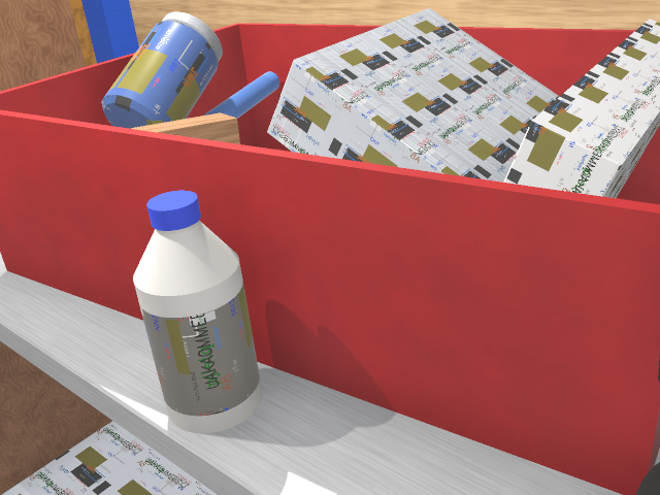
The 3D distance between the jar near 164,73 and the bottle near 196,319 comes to 37 centimetres.
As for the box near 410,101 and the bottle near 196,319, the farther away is the box.
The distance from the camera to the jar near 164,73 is 68 centimetres.
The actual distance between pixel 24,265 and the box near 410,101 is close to 42 centimetres.
